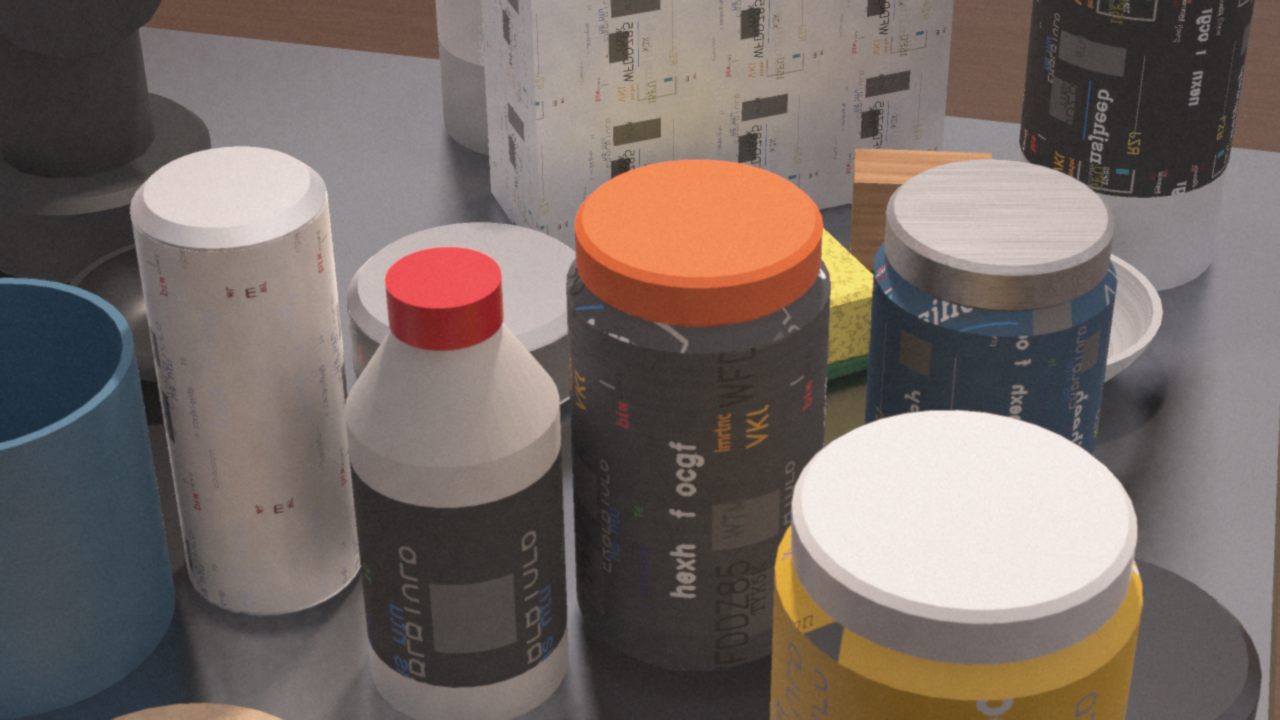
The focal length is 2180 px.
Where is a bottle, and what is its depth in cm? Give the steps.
Pixel: (458, 499)
Opposite edges: (352, 488), (562, 479)
Apparent size = sqrt((562 - 352)^2 + (488 - 479)^2) = 210 px
Actual size ≈ 5.6 cm
Distance = focal length * actual size / apparent size = 2180 * 5.6 / 210 = 58.1 cm
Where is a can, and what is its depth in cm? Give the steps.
Pixel: (250, 375)
Opposite edges: (220, 148), (293, 613)
Apparent size = sqrt((293 - 220)^2 + (613 - 148)^2) = 471 px
Actual size ≈ 13.9 cm
Distance = focal length * actual size / apparent size = 2180 * 13.9 / 471 = 64.3 cm
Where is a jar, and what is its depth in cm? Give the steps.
Pixel: (692, 403)
Opposite edges: (698, 160), (698, 670)
Apparent size = 670 - 160 = 510 px
Actual size ≈ 14.4 cm
Distance = focal length * actual size / apparent size = 2180 * 14.4 / 510 = 61.6 cm
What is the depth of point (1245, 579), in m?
0.659
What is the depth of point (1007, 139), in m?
0.893
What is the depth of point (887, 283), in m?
0.620
